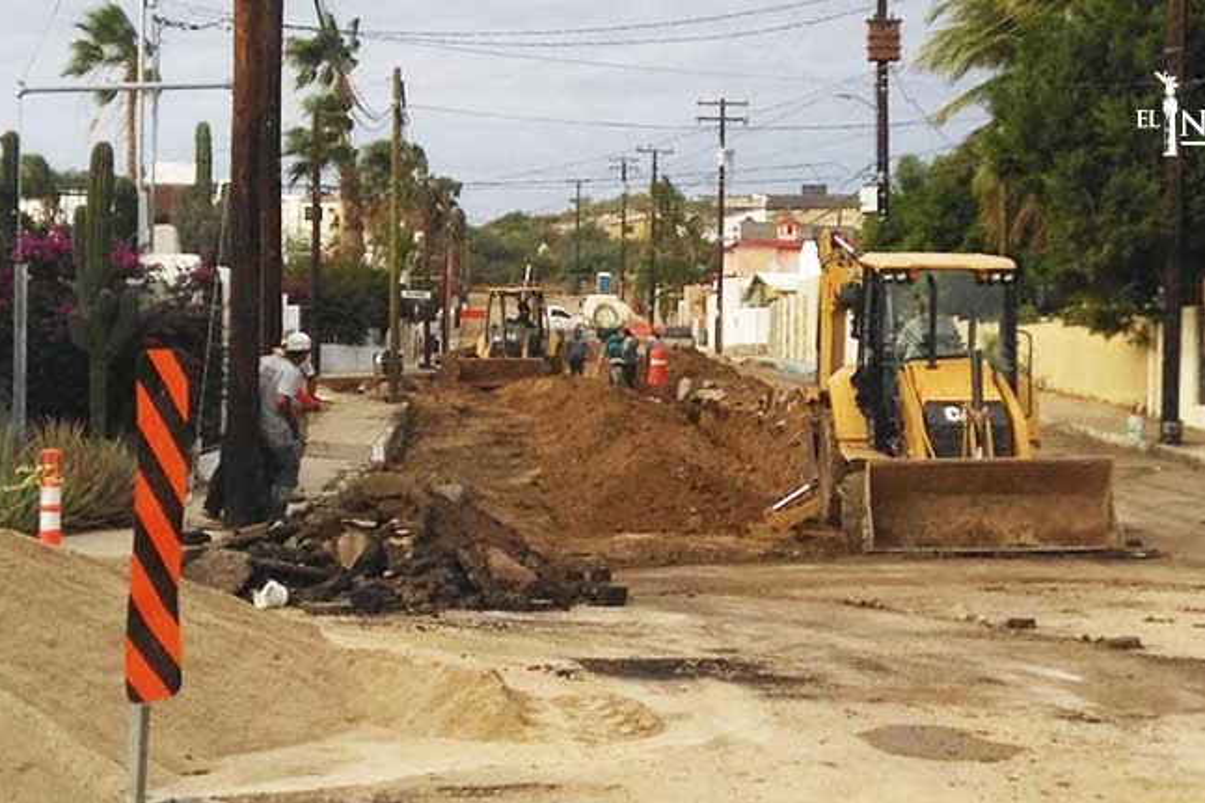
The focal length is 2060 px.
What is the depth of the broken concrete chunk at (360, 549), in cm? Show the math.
Edge pixels: (333, 551), (381, 551)
Physical span ≈ 34.6 cm
Span in pixels = 381 - 333 = 48 px
Distance from the camera = focal length · physical span / span in pixels = 2060 · 34.6 / 48 = 1484.9 cm
